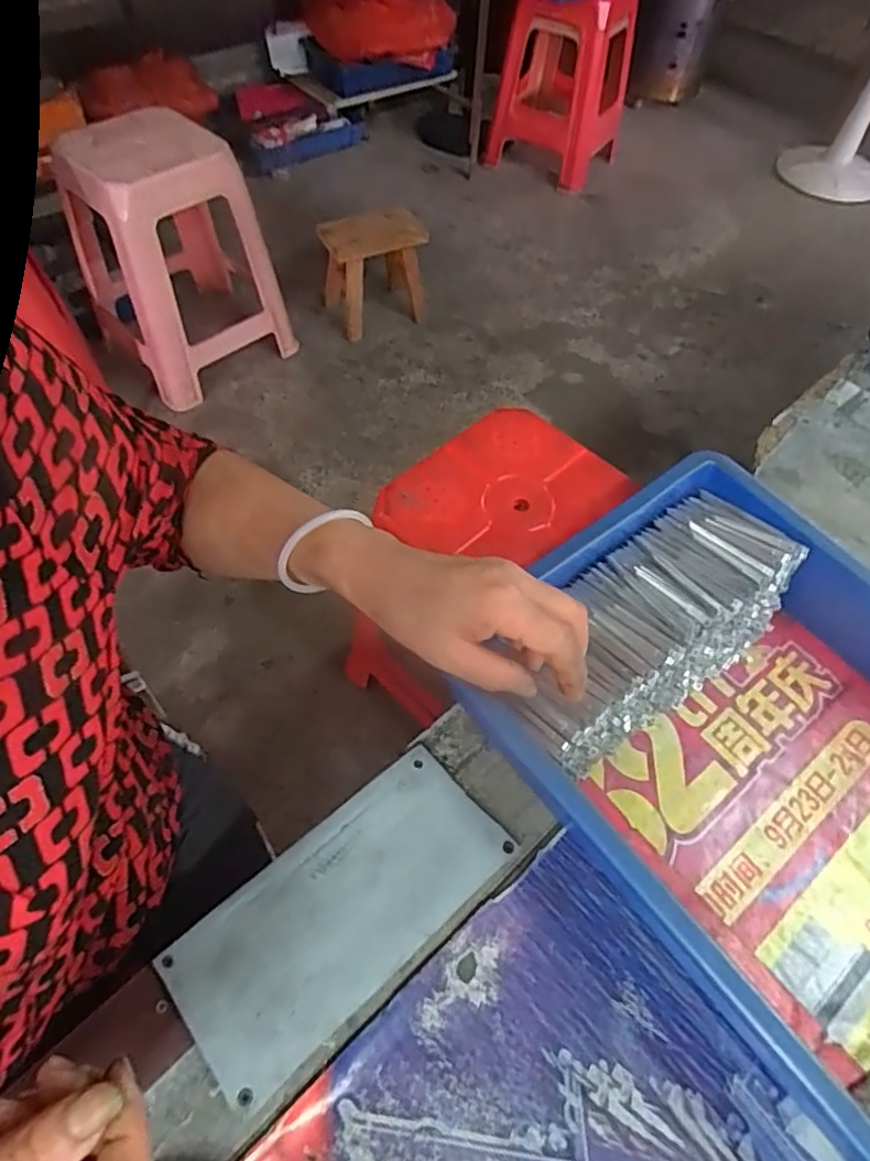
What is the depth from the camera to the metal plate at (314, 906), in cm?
38.8
